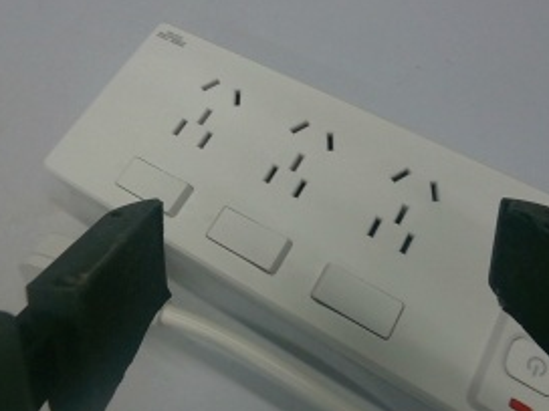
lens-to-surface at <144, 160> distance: 7 inches.
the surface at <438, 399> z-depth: 5 inches.
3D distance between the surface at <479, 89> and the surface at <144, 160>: 6 inches.
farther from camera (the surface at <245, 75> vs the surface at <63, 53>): The surface at <63, 53>.
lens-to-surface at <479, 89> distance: 8 inches.
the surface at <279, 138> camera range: 7 inches.
